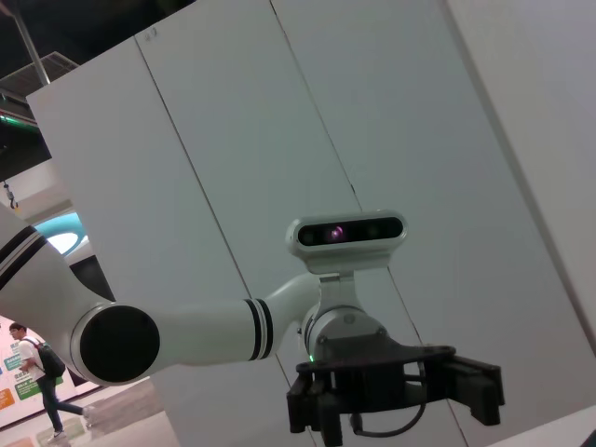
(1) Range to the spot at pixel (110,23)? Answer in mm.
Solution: 3768
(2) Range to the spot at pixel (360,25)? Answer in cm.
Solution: 114.1
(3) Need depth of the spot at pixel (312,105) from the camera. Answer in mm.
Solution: 1159
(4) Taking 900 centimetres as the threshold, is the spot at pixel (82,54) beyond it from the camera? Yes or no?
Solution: No
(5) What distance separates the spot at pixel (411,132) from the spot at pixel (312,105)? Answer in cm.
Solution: 20.8
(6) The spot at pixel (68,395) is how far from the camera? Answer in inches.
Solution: 184.3
